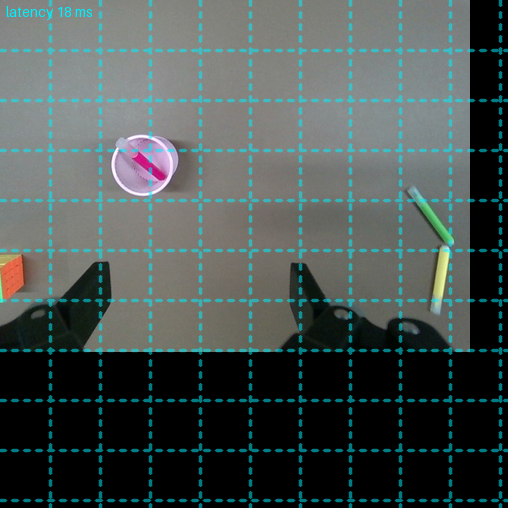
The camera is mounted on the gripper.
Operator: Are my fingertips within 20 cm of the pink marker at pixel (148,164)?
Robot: no
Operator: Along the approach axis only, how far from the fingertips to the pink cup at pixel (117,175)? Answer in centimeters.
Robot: about 29.2 cm
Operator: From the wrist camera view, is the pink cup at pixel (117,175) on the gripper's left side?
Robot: yes
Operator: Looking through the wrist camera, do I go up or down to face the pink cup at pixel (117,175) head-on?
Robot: up
